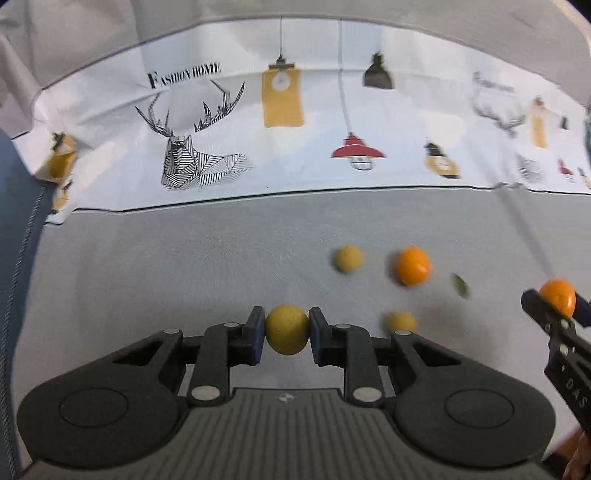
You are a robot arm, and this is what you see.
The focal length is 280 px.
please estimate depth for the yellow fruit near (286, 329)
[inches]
approximately 5.0 inches

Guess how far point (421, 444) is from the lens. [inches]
approximately 1.6 inches

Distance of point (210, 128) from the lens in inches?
approximately 14.8 inches

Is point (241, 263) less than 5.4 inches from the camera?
no

